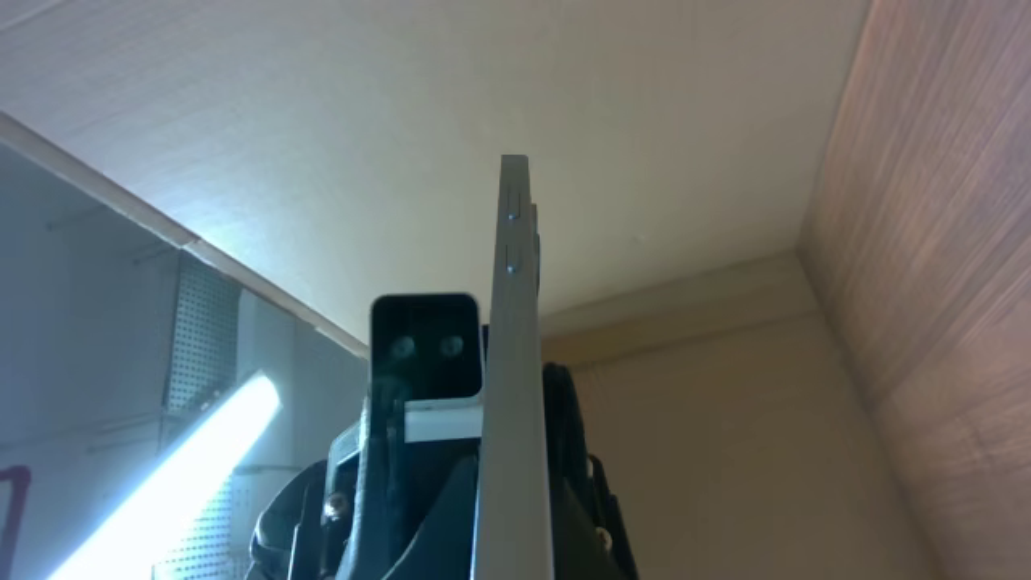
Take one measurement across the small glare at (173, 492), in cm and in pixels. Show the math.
Physical span ≈ 17.0 cm
Edges: (153, 472), (197, 516)
Span in the image = √((197 - 153)² + (516 - 472)²) = 62 px
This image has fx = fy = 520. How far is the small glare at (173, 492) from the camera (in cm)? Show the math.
Distance = focal length · physical span / span in the image = 520 · 17.0 / 62 = 142.6 cm
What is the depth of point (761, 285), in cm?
87.3
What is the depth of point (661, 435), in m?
0.84
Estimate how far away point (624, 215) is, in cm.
70.5
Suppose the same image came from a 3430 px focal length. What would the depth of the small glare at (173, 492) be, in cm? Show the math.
Distance = focal length · physical span / span in the image = 3430 · 17.0 / 62 = 940.5 cm
